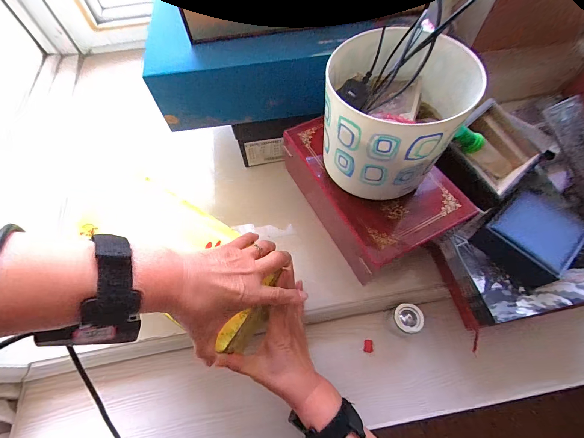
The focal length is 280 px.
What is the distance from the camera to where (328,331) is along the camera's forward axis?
18.62 inches

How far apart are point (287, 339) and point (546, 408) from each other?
3.317 ft

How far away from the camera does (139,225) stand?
0.484m

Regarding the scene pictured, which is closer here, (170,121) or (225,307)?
(225,307)

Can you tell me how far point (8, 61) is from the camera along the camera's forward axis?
0.610 m

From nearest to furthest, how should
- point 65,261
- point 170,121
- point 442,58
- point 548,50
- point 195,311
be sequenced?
1. point 65,261
2. point 195,311
3. point 442,58
4. point 170,121
5. point 548,50

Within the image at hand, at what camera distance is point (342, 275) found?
46.1 centimetres

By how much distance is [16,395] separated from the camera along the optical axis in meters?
0.410

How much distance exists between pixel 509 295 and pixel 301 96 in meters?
0.369

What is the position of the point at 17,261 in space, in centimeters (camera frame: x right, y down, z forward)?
(-15.8, 2.5, 16.2)

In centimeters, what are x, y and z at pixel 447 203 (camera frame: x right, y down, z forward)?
(17.9, -1.7, 32.3)

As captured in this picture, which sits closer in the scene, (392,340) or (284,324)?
(284,324)

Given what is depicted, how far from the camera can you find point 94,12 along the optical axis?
2.118 feet

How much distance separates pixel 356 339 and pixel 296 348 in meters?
0.144

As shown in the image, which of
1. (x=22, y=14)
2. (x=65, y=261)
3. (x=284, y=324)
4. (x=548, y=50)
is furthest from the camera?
(x=22, y=14)

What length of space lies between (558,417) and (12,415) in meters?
1.303

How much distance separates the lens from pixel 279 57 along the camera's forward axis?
35.3 centimetres

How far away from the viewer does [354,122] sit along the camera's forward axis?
23.6 centimetres

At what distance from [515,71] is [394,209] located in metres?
0.407

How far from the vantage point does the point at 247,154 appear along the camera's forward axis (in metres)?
0.505

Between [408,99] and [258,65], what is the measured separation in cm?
19.0

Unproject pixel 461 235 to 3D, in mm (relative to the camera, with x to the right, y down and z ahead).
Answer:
(230, 23, 382)
